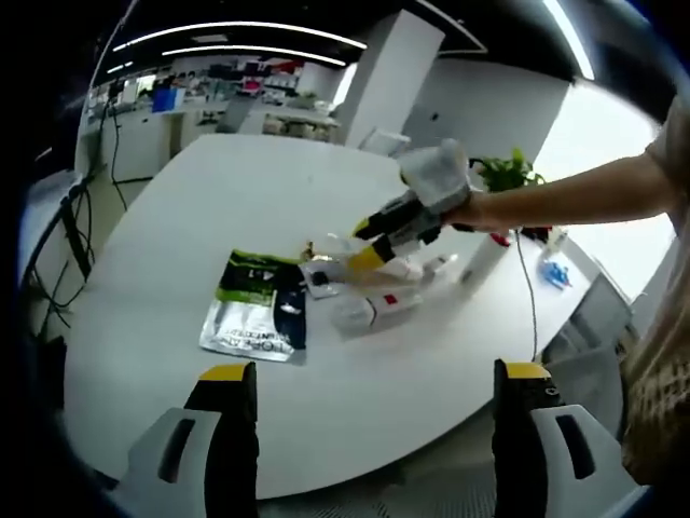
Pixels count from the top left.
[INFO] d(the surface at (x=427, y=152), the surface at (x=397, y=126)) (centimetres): 287.2
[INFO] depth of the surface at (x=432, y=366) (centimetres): 25.6
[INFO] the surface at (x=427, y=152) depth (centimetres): 22.3
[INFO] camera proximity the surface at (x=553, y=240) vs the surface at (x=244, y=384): surface at (x=244, y=384)
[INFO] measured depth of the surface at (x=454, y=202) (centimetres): 24.4
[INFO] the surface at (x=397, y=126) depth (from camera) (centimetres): 254.0
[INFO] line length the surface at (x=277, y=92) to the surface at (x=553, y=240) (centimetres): 551.9
